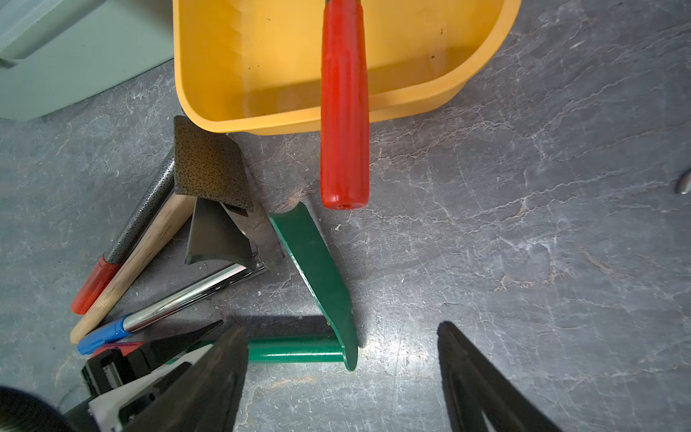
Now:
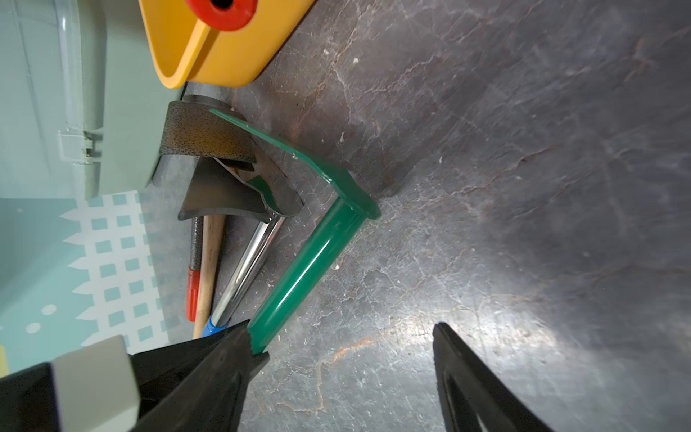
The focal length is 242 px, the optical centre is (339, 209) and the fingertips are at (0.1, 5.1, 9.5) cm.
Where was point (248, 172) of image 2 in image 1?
[242, 217]
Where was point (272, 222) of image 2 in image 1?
[255, 270]
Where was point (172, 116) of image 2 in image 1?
[181, 141]
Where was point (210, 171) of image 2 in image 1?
[209, 209]
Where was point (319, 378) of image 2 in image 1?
[250, 399]
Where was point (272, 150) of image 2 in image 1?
[264, 197]
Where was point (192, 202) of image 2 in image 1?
[195, 247]
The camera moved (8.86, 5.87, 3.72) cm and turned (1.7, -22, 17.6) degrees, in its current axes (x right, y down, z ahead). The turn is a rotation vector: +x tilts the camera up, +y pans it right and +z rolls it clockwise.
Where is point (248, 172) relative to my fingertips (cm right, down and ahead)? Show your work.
In image 1: (242, 217)
Lens distortion: small
Corrected for the turn = (242, 217) rotated by (-1.7, 22, -17.6) degrees = (346, 237)
Parallax in x = 346 − 248 = 98 px
Pixels from centre = 346 − 339 = 7 px
Depth = (focal length × move right − pixels from centre × move ahead) / parallax = (242 × 8.86 − 7 × 3.72) / 98 = (2144.12 − 26.04) / 98 = 2118.08 / 98 = 21.6 cm
Right of the camera ≈ -8.1 cm
Down from the camera ≈ -3.0 cm
Offset = (right, down, depth) − fingertips = (-8.1, -3.0, 21.6) − (0.1, 5.1, 9.5) = (-8.2, -8.1, 12.1) cm
Between the fingers? no
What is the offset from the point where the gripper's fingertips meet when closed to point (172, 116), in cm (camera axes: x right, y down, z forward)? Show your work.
In image 1: (181, 141)
Lens distortion: small
Corrected for the turn = (181, 141) rotated by (-1.7, 22, -17.6) degrees = (281, 188)
Parallax in x = 281 − 172 = 109 px
Pixels from centre = 281 − 339 = -58 px
Depth = (focal length × move right − pixels from centre × move ahead) / parallax = (242 × 8.86 − (-58) × 3.72) / 109 = (2144.12 − (-215.76)) / 109 = 2359.88 / 109 = 21.7 cm
Right of the camera ≈ -15.0 cm
Down from the camera ≈ -7.8 cm
Offset = (right, down, depth) − fingertips = (-15.0, -7.8, 21.7) − (0.1, 5.1, 9.5) = (-15.1, -12.9, 12.2) cm
Between the fingers? no
